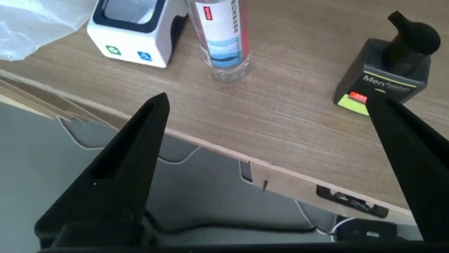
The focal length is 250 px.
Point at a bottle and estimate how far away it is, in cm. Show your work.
Pixel: (389, 69)
Endpoints: (360, 50), (421, 90)
Size in the image = √((421 - 360)² + (90 - 50)²) = 73 px
Real size ≈ 7.0 cm
Depth = focal length · real size / size in the image = 250 · 7.0 / 73 = 24.0 cm
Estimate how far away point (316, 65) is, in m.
0.36
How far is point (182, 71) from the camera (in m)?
0.36
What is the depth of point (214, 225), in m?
0.92
